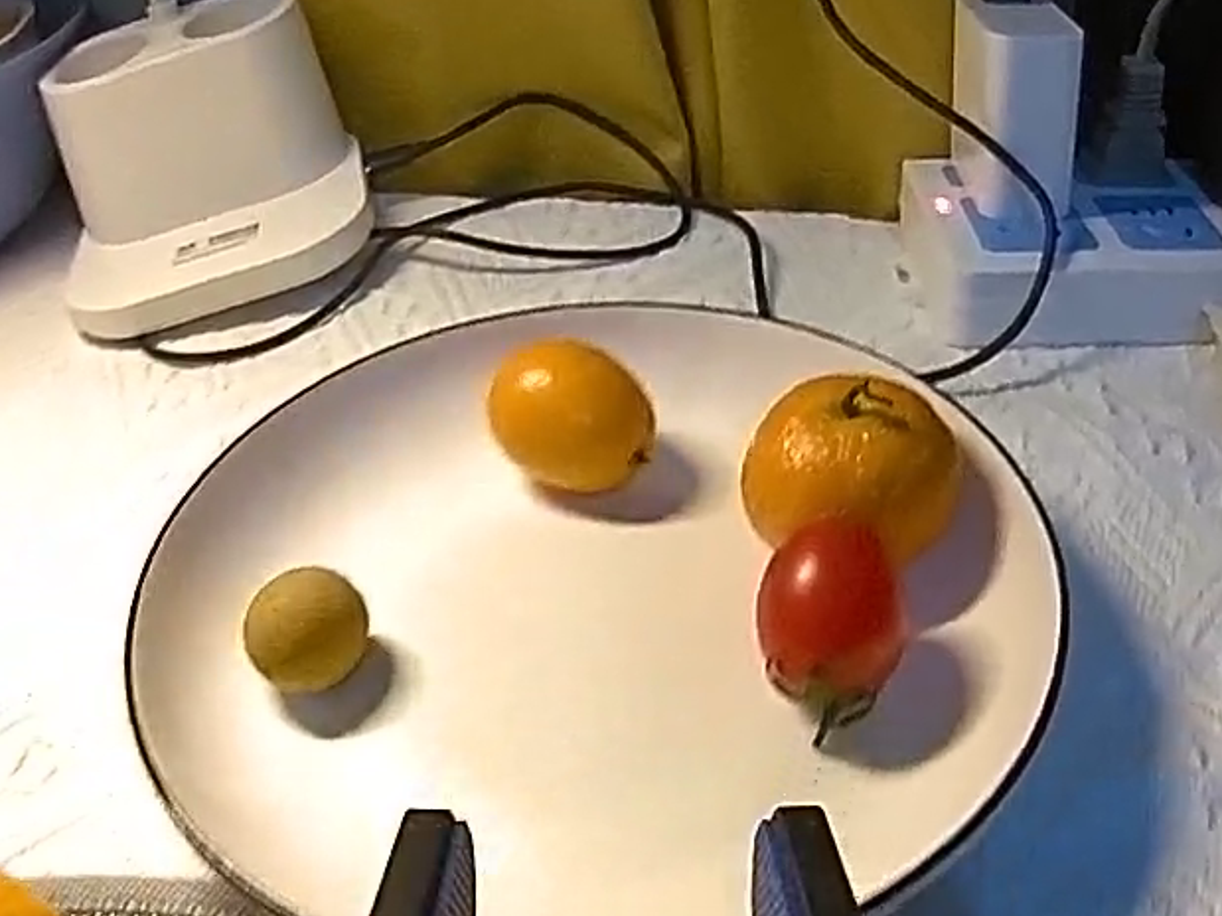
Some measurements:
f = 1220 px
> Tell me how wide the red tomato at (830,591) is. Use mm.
28 millimeters wide.
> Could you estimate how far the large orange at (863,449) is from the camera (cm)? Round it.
Depth: 23 centimeters.
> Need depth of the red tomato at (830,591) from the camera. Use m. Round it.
Estimated at 0.21 meters.
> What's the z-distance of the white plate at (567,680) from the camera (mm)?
The camera is 235 millimeters from the white plate at (567,680).
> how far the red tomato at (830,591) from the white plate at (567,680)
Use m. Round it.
~0.06 meters
